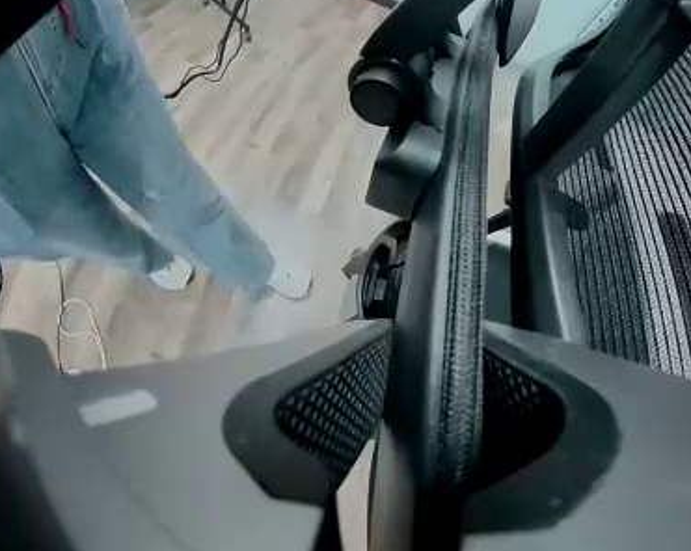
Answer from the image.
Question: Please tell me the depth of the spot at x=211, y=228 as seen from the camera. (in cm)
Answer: The spot at x=211, y=228 sits about 64.5 cm away.

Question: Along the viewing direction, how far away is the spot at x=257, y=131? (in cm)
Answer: 114.5 cm or so.

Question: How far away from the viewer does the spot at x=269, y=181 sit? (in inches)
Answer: Roughly 43.7 in.

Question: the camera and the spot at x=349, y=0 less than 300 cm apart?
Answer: Yes

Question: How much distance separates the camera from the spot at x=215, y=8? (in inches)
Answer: The spot at x=215, y=8 sits about 49.6 in away.

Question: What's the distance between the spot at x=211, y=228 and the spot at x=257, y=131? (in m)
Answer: Best guess: 0.718 m.

